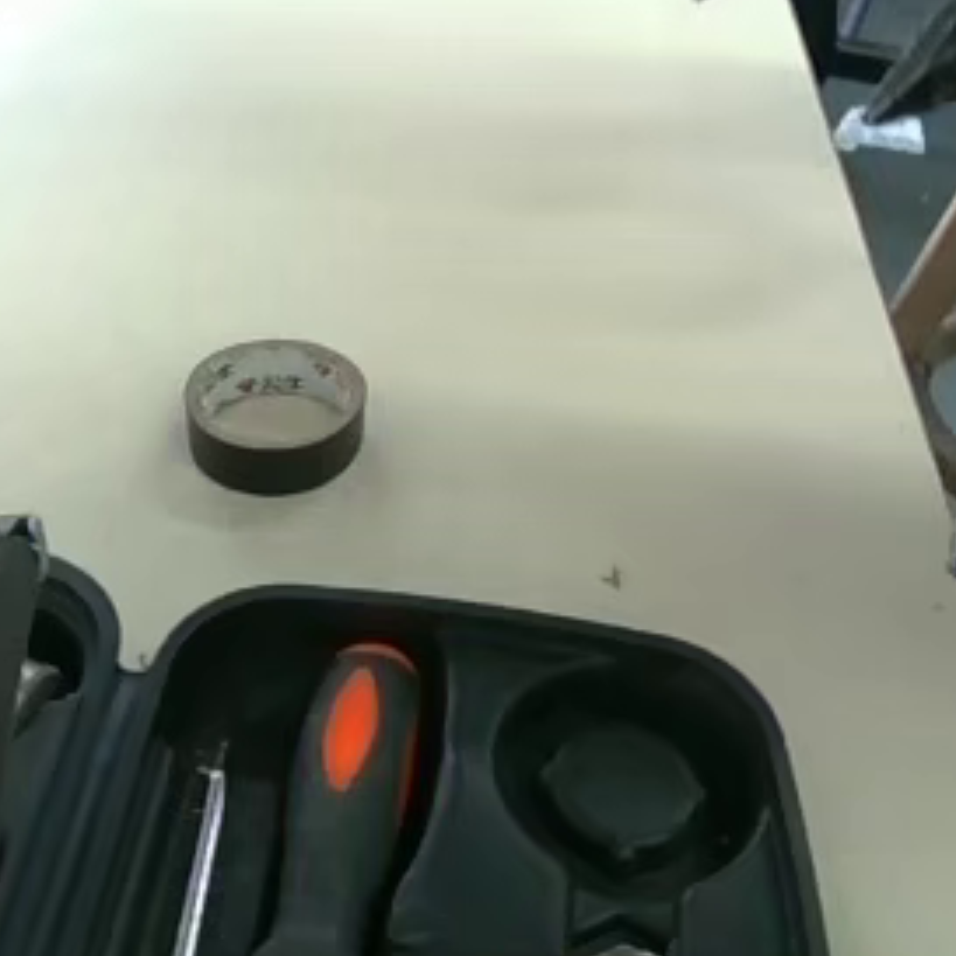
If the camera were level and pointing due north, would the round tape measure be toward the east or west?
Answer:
West.
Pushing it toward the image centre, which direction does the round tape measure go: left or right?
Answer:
Right.
